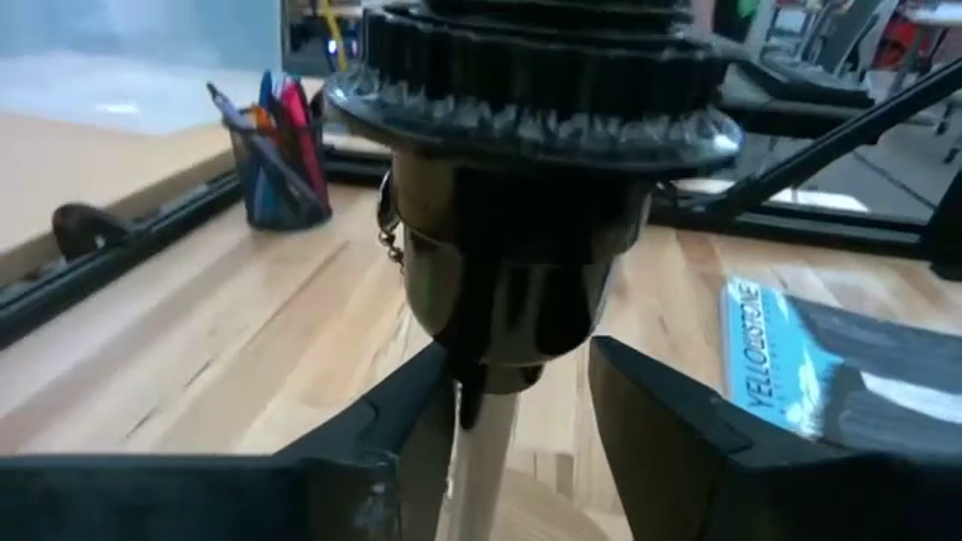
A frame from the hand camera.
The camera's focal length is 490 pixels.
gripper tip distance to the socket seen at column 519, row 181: 2.1 in
